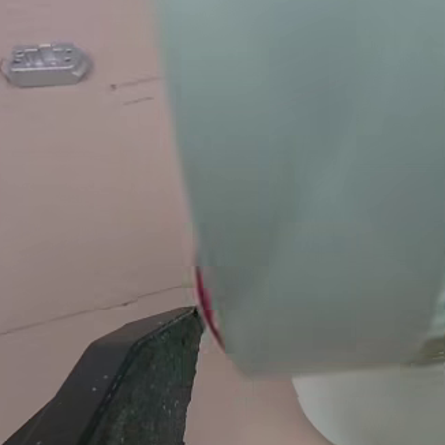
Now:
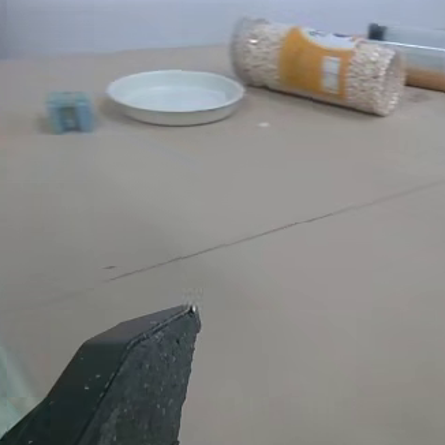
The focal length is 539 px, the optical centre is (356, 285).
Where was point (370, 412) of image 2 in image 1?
out of view
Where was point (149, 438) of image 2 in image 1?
on the gripper
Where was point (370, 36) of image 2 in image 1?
out of view
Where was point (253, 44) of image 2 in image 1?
out of view
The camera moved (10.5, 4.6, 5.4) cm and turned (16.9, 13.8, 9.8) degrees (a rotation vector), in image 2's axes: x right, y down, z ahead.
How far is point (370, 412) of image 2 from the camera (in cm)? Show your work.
Same point in image 1: out of view, so can't triangulate
Estimated depth ≈ 19.5 cm
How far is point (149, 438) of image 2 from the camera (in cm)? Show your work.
Same point in image 1: it moves with the camera, so can't triangulate
Estimated depth ≈ 7.5 cm
